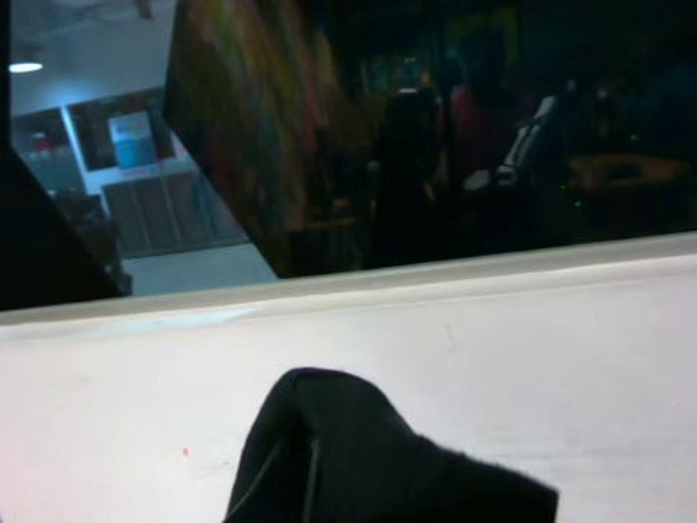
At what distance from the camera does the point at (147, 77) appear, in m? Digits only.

0.520

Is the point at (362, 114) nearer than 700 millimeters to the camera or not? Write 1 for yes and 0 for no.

1

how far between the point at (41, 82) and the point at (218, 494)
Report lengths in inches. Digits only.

22.4

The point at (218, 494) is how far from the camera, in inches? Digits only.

25.0

